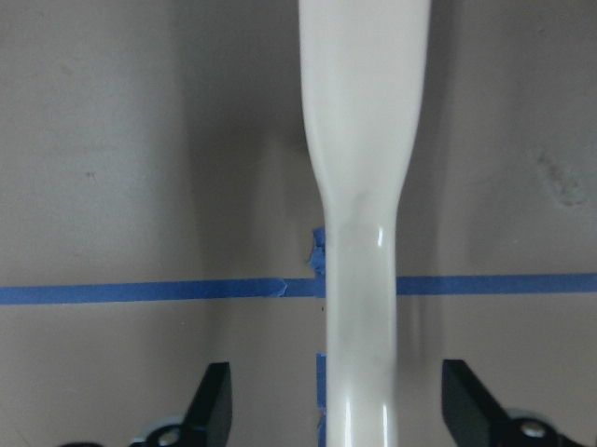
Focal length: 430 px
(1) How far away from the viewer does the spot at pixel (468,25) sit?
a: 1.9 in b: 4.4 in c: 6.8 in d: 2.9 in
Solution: c
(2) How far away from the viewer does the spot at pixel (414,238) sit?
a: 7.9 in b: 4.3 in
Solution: a
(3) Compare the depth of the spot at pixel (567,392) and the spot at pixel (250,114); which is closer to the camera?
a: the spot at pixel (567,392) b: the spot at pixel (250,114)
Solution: b
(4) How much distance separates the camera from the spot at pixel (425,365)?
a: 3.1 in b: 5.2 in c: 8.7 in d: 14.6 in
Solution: c
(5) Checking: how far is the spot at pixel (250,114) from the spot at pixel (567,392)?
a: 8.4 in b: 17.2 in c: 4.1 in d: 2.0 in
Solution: a
